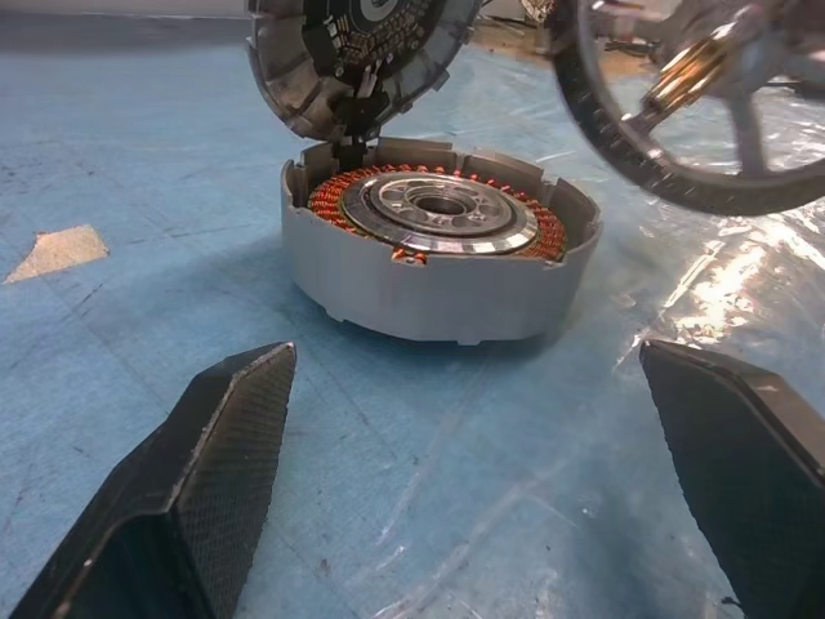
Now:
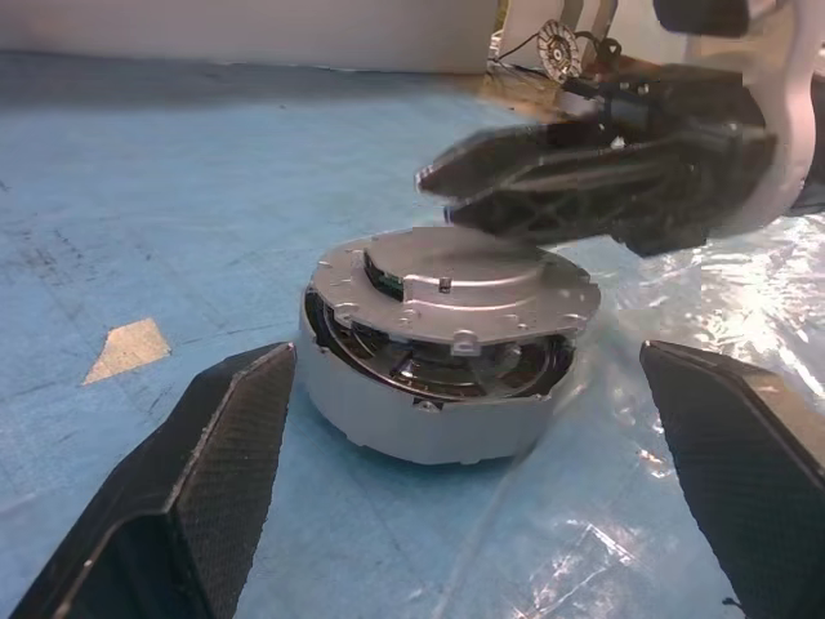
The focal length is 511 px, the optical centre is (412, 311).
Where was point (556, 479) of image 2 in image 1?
[549, 354]
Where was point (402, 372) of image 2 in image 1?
moved
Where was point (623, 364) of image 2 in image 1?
[621, 253]
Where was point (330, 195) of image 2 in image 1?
hidden
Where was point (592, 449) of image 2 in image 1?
[589, 327]
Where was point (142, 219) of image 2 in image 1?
[86, 143]
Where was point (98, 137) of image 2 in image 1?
[42, 77]
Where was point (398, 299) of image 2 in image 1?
moved
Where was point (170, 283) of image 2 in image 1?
[114, 194]
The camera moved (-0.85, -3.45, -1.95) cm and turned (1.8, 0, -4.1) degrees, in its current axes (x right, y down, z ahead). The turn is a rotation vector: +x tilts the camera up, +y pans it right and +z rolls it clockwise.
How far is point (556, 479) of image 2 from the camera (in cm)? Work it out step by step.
Same point in image 1: (549, 354)
Lens distortion: small
Without the rotation = (549, 354) rotated by (-1.8, 0, 4.1) degrees = (545, 380)
Shift in y = 380 - 479 = -99 px
Pixels from centre = 380 - 311 = 69 px
Depth = (focal length · move down - pixels from centre · move ahead) / shift = (511 · (-3.45) - 69 · (-1.95)) / (-99) = (-1762.95 - (-134.55)) / (-99) = -1628.4 / (-99) = 16.4 cm
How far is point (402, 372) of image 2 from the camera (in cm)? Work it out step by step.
Same point in image 1: it moved, so can't triangulate
Depth by eye ≈ 13.8 cm
